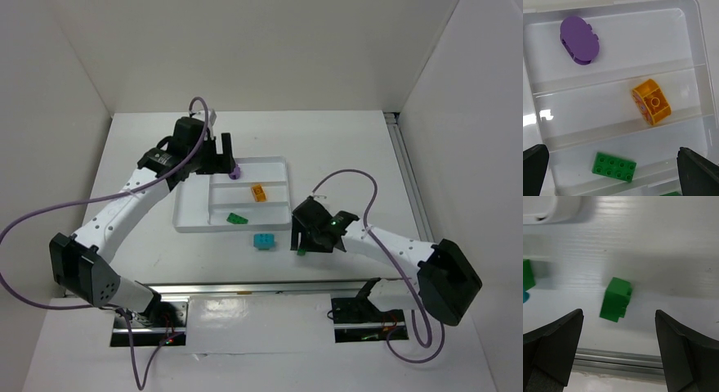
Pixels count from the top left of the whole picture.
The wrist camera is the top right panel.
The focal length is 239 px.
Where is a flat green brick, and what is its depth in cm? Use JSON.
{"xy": [614, 167], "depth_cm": 36.6}
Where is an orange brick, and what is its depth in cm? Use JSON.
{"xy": [651, 102], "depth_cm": 35.5}
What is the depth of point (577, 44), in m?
0.322
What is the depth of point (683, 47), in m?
0.395
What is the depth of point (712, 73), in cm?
41.4
